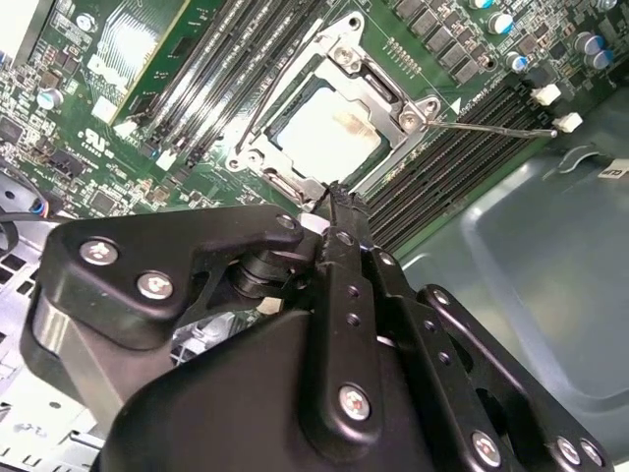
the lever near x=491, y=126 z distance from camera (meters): 0.201
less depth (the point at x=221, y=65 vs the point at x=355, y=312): point at x=355, y=312
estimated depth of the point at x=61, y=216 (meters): 0.230
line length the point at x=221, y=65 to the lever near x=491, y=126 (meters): 0.140
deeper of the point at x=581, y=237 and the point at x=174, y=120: point at x=174, y=120
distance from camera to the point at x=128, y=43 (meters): 0.184
